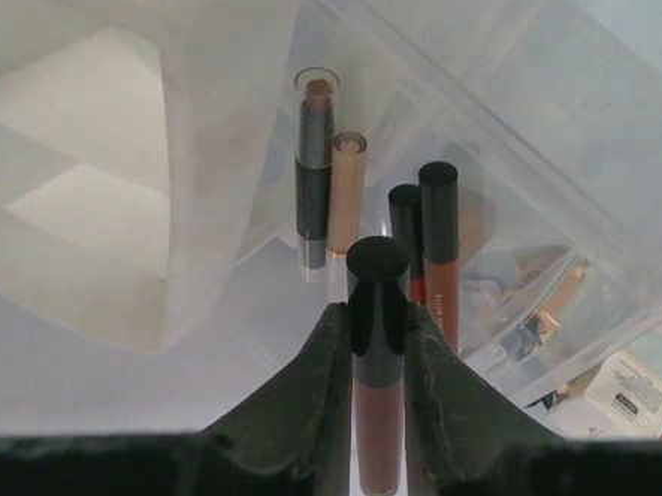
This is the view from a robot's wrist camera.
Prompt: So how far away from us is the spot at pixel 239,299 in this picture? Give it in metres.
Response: Roughly 0.646 metres from the viewpoint.

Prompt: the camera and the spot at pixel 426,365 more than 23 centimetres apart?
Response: No.

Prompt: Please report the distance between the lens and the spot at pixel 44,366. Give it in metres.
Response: Roughly 0.564 metres.

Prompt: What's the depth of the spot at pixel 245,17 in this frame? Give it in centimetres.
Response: The camera is 12.3 centimetres from the spot at pixel 245,17.

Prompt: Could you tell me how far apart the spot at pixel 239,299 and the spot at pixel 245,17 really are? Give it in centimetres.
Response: Roughly 53.7 centimetres in a straight line.

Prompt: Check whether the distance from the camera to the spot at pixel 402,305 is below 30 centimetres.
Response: Yes.

